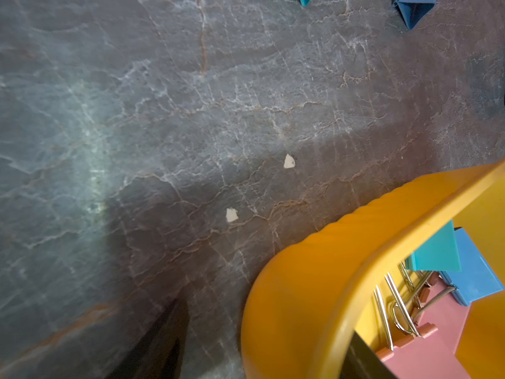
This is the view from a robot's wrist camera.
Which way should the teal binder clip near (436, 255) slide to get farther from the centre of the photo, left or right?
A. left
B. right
B
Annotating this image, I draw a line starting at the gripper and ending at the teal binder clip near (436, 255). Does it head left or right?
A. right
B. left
A
